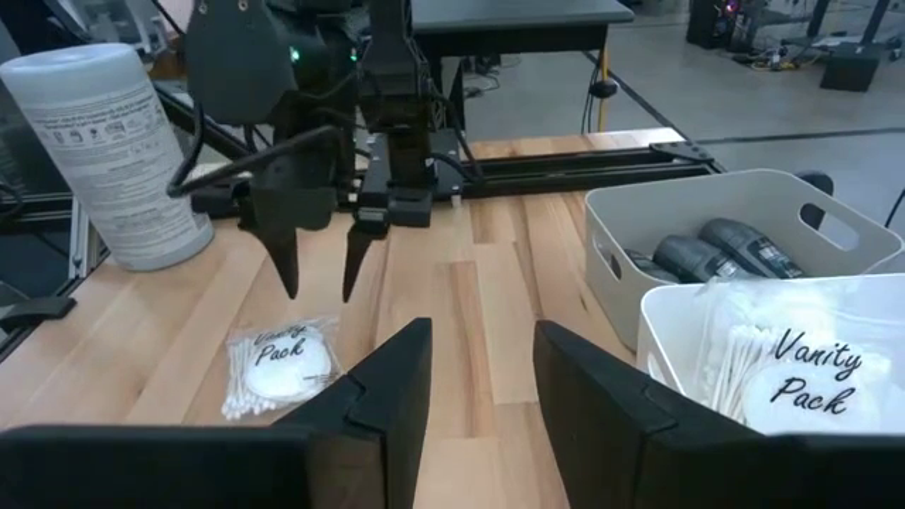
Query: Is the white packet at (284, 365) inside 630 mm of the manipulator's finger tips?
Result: yep
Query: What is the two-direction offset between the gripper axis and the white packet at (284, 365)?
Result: 133 mm to the left; 140 mm down
